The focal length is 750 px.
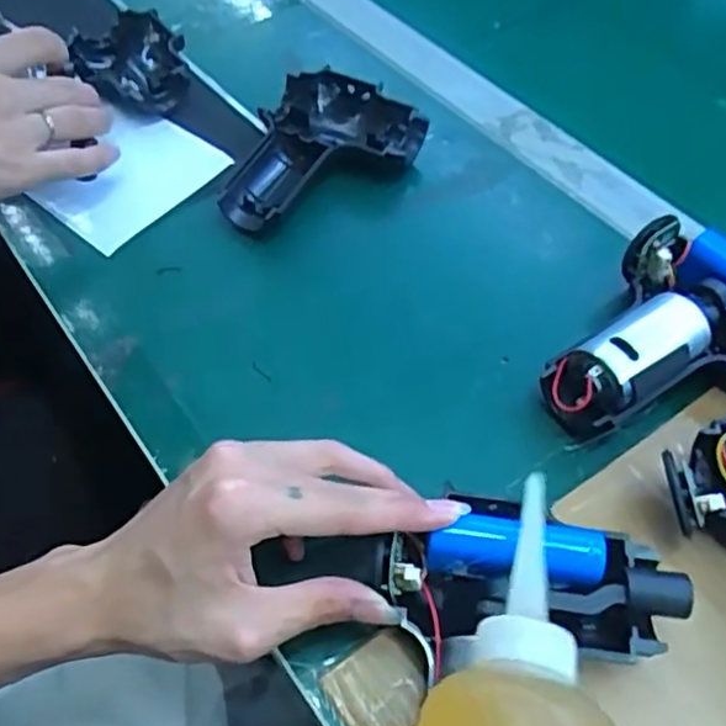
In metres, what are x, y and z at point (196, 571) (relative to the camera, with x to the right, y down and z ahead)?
(-0.062, 0.077, 0.275)

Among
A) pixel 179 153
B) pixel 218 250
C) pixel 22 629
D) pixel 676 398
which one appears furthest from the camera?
pixel 179 153

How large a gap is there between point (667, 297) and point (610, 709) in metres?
0.190

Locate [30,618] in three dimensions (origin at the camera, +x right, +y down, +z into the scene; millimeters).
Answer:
(-131, 100, 285)

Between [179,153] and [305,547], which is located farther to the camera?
[179,153]

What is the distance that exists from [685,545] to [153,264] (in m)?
0.310

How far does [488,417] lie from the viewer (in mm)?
444

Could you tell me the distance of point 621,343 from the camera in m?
0.366

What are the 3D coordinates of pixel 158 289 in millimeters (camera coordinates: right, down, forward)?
(-119, -43, 429)

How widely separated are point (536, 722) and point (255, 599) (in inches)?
4.37

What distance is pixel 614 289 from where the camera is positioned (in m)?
0.440

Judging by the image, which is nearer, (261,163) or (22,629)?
(22,629)

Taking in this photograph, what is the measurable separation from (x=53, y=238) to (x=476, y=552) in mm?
310

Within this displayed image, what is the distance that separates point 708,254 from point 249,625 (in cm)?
28.6

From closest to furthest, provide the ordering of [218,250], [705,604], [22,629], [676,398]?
[22,629] → [705,604] → [676,398] → [218,250]

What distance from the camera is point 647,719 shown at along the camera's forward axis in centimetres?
29.8

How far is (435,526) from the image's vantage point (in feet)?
0.974

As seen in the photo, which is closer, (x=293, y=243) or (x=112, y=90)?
(x=293, y=243)

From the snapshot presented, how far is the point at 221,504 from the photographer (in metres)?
0.271

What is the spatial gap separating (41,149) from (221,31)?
0.846ft

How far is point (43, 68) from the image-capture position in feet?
1.384

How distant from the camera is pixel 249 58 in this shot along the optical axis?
605 mm

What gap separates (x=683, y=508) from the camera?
325mm
